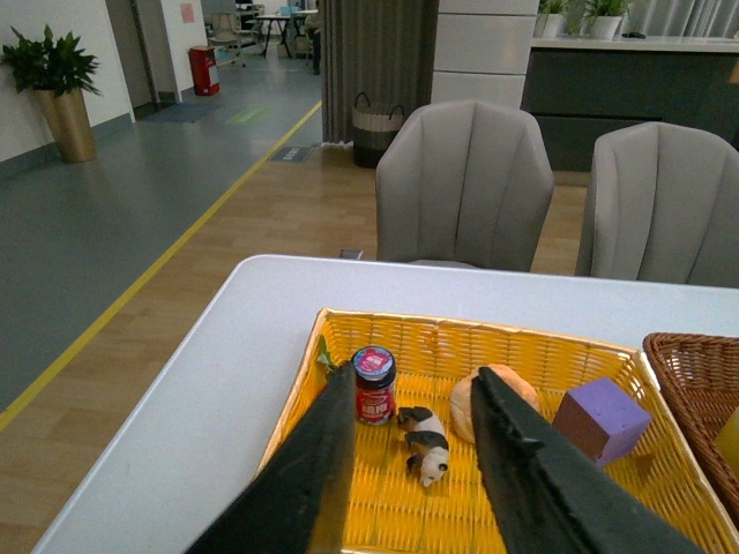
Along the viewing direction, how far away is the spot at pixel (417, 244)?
118.2 centimetres
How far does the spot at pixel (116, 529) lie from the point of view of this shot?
42.1 centimetres
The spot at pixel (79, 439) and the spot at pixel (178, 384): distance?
108.4 centimetres
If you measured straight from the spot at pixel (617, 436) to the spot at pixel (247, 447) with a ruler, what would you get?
37.0 centimetres
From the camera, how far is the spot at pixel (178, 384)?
57.5 centimetres
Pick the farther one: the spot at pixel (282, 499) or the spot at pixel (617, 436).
The spot at pixel (617, 436)
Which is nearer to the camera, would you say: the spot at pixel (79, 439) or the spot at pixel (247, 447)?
The spot at pixel (247, 447)
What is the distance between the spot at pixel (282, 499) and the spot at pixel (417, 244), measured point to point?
113.6 centimetres
